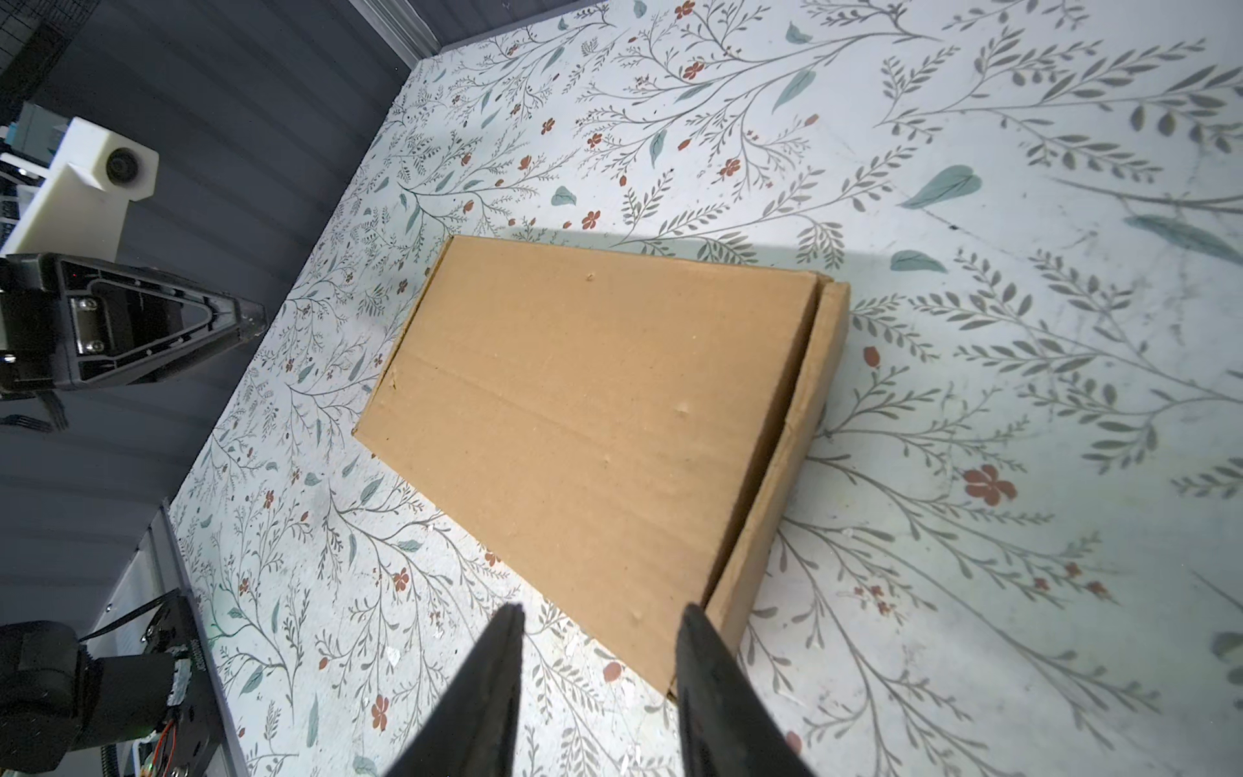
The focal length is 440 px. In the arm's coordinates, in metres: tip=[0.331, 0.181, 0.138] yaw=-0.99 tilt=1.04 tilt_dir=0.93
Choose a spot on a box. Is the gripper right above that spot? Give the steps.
Box: at (597, 397)
Spot straight below the gripper: (734, 620)
Offset right in the image ≈ -0.041 m
Offset up in the image ≈ 0.090 m
Image right, in the arm's axes = (cos(yaw), sin(yaw)) = (cos(-0.99), sin(-0.99)) = (0.549, -0.836)
Image up, in the arm's axes = (-sin(yaw), cos(yaw)) = (0.836, 0.549)
Move = offset right × image right + offset up × image up = -0.041 × (0.549, -0.836) + 0.090 × (0.836, 0.549) = (0.053, 0.084) m
New position = tip + move = (0.331, 0.181) + (0.053, 0.084) = (0.384, 0.265) m
Length of the move = √(0.053² + 0.084²) = 0.099 m
Lined up (within 0.02 m)? 0.099 ≥ 0.02, so no
